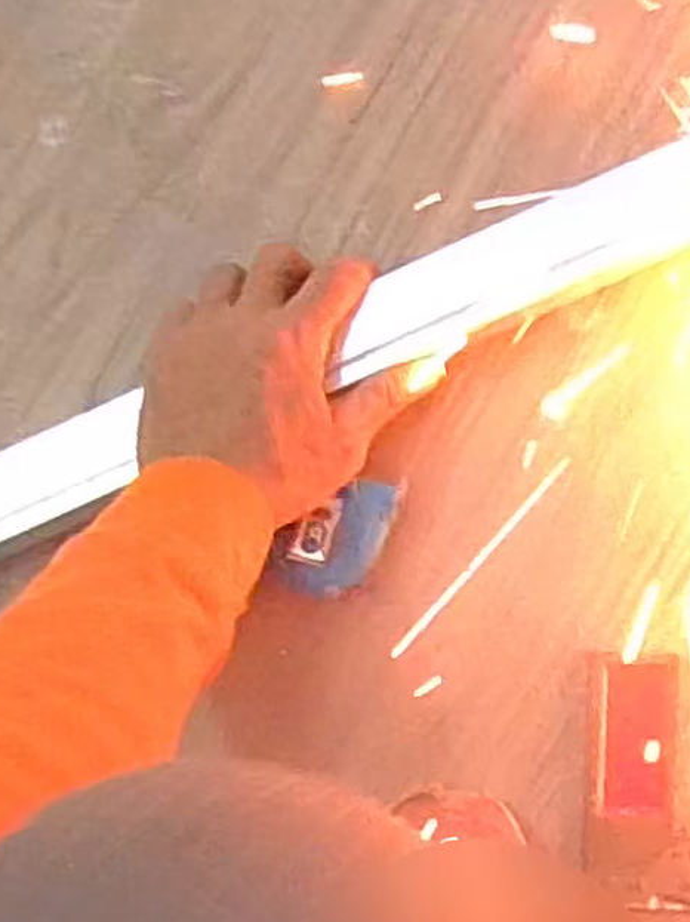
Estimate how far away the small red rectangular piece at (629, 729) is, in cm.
49.7
